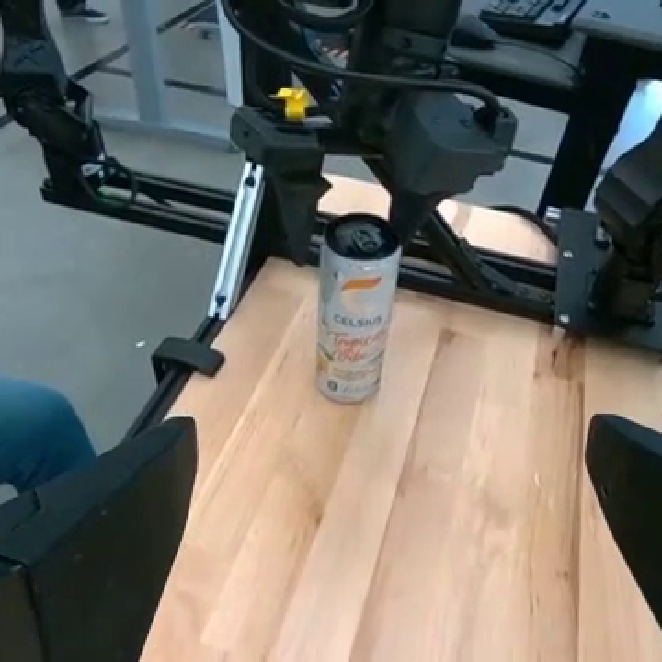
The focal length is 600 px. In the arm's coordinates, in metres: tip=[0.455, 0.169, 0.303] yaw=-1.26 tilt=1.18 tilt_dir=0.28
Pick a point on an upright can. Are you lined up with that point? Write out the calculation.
Upright can: pixel (357, 311)
Going straight down, the gripper lands: below the picture
Error right in the picture ≈ 0.013 m
Error up in the picture ≈ 0.259 m
Picture right, in the arm's axes = (cos(yaw), sin(yaw)) = (cos(-1.26), sin(-1.26)) = (0.306, -0.952)
Picture up, in the arm's axes = (-sin(yaw), cos(yaw)) = (0.952, 0.306)
Move = error right · picture right + error up · picture up = 0.013 · (0.306, -0.952) + 0.259 · (0.952, 0.306) = (0.251, 0.067) m
Goal = tip + move = (0.455, 0.169) + (0.251, 0.067) = (0.706, 0.236) m
Length of the move = √(0.251² + 0.067²) = 0.260 m
Lined up (within 0.02 m)? 0.260 ≥ 0.02, so no
